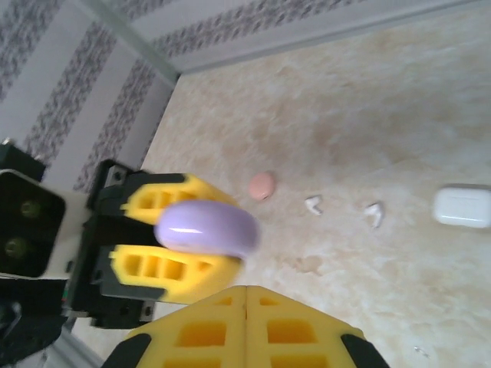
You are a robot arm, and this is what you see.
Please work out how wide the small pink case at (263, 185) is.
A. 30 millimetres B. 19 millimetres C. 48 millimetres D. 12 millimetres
C. 48 millimetres
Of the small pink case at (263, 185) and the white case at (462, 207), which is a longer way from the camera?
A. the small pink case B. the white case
A. the small pink case
